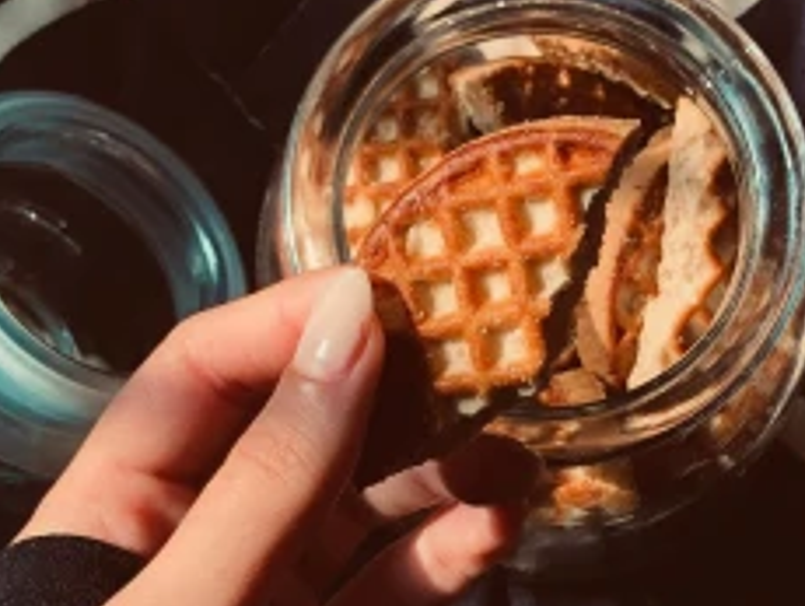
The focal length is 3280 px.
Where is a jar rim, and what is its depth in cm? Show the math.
Position in the image: (722, 99)
Edges: (358, 15), (792, 310)
Size in pixels = sqrt((792 - 358)**2 + (310 - 15)**2) = 525 px
Real size ~ 10.9 cm
Distance from the camera = focal length * real size / size in pixels = 3280 * 10.9 / 525 = 68.1 cm
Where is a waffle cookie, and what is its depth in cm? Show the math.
Position in the image: (491, 250)
Edges: (428, 376), (565, 120)
Size in pixels = sqrt((565 - 428)**2 + (376 - 120)**2) = 290 px
Real size ~ 6.0 cm
Distance from the camera = focal length * real size / size in pixels = 3280 * 6.0 / 290 = 67.9 cm
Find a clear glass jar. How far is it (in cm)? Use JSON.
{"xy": [670, 61], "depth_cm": 70.2}
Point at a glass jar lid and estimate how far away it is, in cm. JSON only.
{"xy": [19, 274], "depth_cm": 77.7}
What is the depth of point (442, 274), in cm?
67.8
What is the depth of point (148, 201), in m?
0.772
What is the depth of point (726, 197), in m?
0.683
